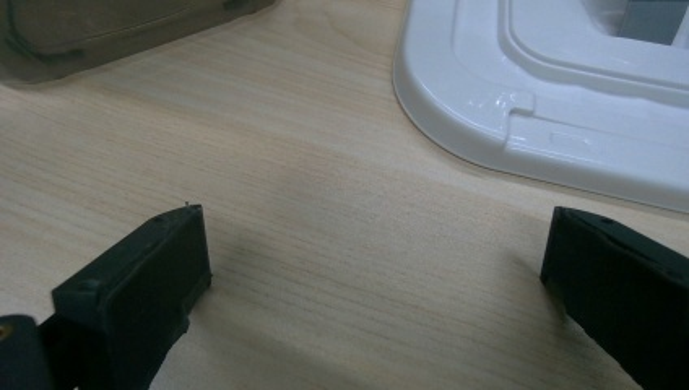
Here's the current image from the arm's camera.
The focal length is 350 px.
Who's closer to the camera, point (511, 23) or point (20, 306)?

Point (20, 306).

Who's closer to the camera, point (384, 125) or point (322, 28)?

Point (384, 125).

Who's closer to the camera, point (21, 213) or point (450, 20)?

Point (21, 213).

